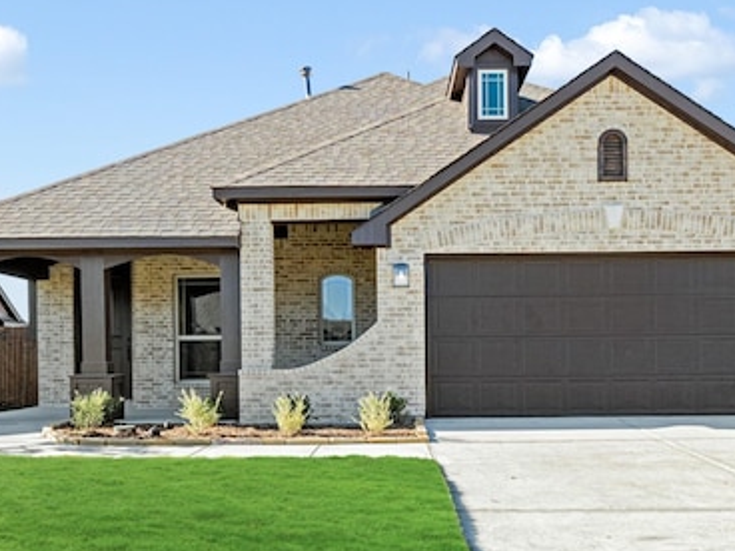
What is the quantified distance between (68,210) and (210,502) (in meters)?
10.2

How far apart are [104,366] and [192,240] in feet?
7.97

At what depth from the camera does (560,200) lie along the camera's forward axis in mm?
16229

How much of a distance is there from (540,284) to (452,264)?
1399 millimetres

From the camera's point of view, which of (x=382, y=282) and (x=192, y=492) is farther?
(x=382, y=282)

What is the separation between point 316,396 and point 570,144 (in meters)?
5.45

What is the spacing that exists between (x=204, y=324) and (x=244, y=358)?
3.58 meters

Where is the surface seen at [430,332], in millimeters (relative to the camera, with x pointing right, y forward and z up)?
(974, 16434, -876)

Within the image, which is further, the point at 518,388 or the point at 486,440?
the point at 518,388

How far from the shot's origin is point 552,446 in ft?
43.4

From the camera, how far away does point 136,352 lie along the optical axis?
789 inches

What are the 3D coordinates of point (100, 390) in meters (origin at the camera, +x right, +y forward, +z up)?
(-4.06, 16.40, -1.74)

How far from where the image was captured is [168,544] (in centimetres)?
754

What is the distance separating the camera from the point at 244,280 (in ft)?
55.9

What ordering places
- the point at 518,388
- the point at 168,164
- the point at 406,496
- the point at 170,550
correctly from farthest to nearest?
the point at 168,164 → the point at 518,388 → the point at 406,496 → the point at 170,550

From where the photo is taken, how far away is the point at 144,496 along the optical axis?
951 cm

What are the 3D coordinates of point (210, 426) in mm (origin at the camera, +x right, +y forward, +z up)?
(-2220, 15247, -2135)

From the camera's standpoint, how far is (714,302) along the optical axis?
53.7ft

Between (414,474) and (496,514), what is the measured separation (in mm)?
1917

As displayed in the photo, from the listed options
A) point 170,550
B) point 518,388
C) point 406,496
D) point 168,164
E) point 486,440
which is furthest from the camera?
point 168,164

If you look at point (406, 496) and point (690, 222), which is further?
point (690, 222)

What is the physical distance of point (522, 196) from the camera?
16230mm

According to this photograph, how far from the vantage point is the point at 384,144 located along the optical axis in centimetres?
1828
